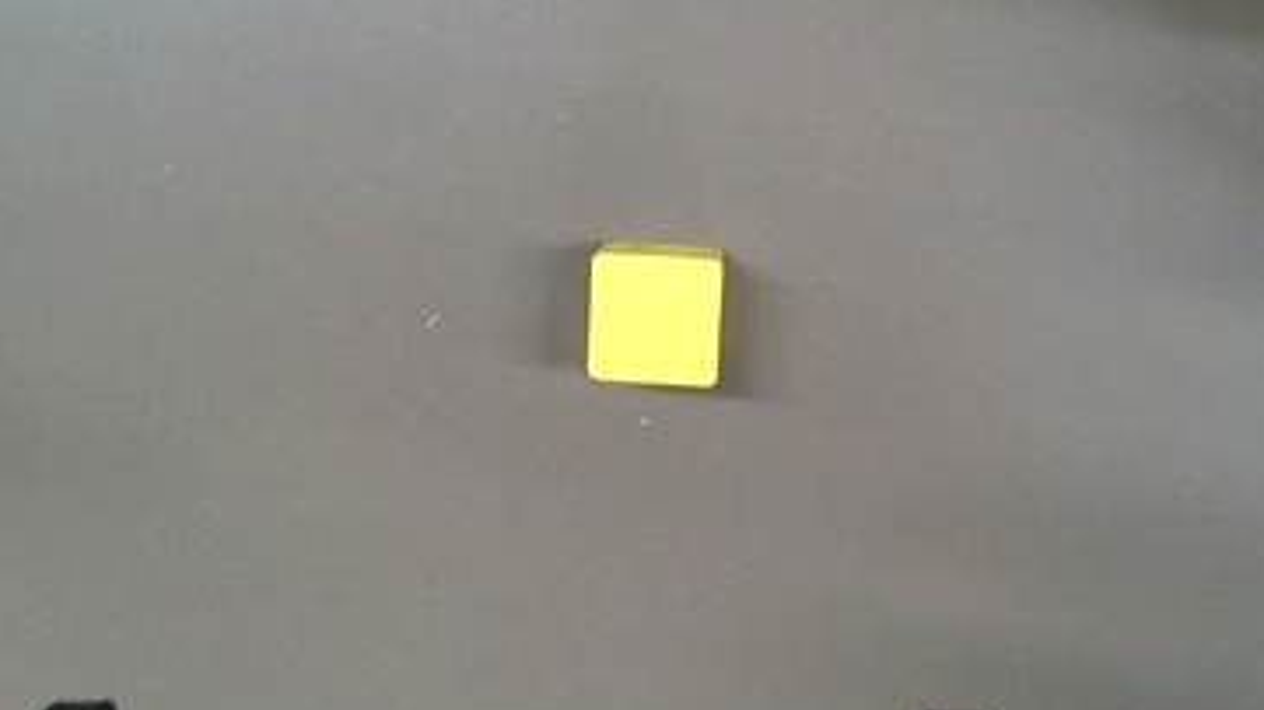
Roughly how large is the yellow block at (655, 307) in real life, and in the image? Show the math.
True span ≈ 5.3 cm
Edges: (652, 382), (659, 246)
Span in the image = √((659 - 652)² + (382 - 246)²) = 136 px
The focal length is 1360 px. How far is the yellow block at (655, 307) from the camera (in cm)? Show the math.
Depth = focal length · true span / span in the image = 1360 · 5.3 / 136 = 53.0 cm
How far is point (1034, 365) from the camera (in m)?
0.558
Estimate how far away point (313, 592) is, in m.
0.592
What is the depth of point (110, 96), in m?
0.578
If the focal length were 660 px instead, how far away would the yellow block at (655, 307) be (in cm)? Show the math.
Depth = focal length · true span / span in the image = 660 · 5.3 / 136 = 25.7 cm
